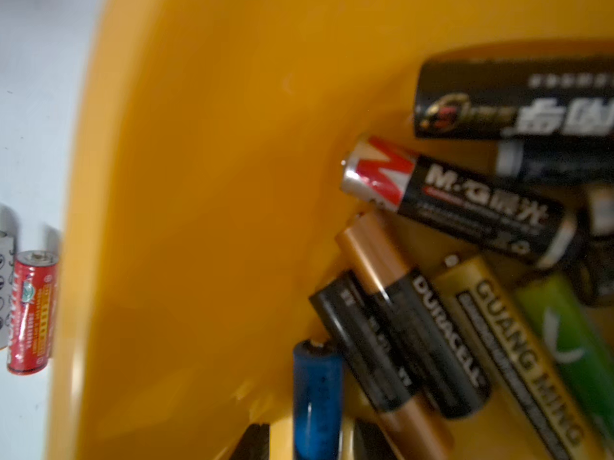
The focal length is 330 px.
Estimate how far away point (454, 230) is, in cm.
7.5
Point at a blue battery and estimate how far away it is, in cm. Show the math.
Position in the image: (315, 450)
Endpoints: (293, 435), (341, 435)
Size in the image = 341 - 293 = 48 px
True size ≈ 1.3 cm
Depth = focal length * true size / size in the image = 330 * 1.3 / 48 = 8.9 cm
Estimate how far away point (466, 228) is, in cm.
7.3
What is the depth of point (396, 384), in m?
0.082
